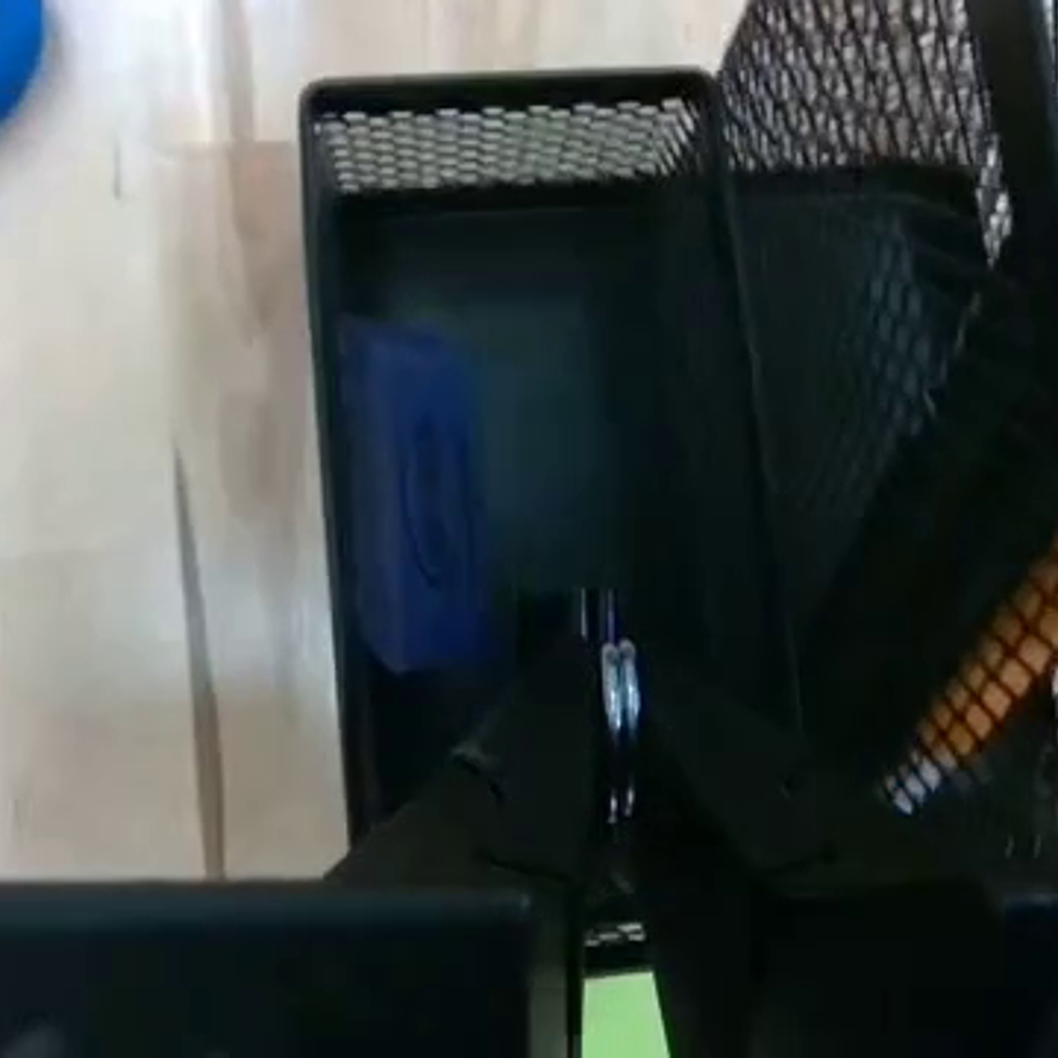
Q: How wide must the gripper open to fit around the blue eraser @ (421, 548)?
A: about 1.9 cm
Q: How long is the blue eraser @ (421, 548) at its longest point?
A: about 4.7 cm
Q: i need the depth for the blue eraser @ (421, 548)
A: about 13.2 cm
